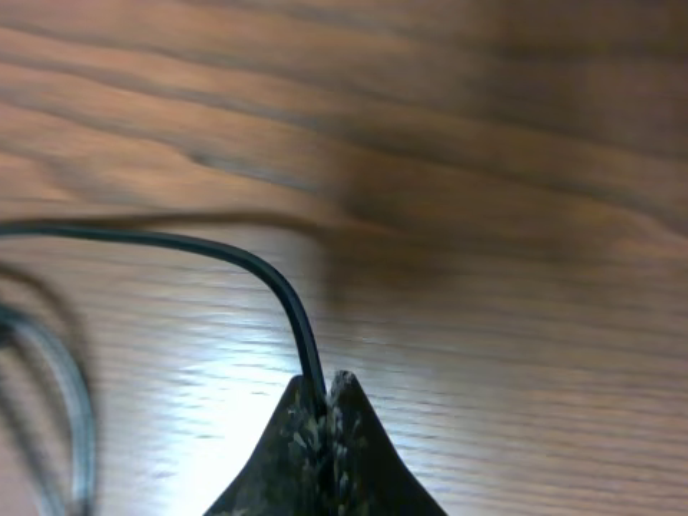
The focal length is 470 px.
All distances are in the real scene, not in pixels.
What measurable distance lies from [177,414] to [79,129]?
9.2 centimetres

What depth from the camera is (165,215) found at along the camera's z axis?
0.446ft

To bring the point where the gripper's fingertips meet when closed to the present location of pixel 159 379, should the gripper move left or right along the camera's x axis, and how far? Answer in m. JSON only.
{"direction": "left", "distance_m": 0.050}

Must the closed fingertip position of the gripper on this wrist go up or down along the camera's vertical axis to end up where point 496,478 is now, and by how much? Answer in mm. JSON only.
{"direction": "down", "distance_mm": 29}

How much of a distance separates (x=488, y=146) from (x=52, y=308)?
0.139m

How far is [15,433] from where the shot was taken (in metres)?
0.142

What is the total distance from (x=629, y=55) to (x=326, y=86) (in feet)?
0.268

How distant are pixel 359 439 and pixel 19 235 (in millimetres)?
129

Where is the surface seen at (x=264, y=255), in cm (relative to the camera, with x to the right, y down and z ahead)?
(-2.3, -0.1, 13.5)

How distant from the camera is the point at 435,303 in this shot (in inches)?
5.30

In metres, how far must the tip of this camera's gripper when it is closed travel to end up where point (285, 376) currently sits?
0.044

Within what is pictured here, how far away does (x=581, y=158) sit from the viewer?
131 millimetres

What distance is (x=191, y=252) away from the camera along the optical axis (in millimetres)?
136

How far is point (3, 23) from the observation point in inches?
5.27

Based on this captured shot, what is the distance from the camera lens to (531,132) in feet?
0.429

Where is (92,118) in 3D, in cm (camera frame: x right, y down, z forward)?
(-7.6, -4.2, 13.5)

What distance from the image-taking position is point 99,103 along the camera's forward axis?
0.441ft

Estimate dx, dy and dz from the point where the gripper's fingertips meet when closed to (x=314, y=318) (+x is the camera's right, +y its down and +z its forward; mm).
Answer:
(-2, -17, 41)

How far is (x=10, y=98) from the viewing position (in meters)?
0.135

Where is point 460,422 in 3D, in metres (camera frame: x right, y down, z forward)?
(0.033, 0.047, 0.136)

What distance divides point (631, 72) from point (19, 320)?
193mm

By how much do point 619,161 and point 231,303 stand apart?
11.5cm
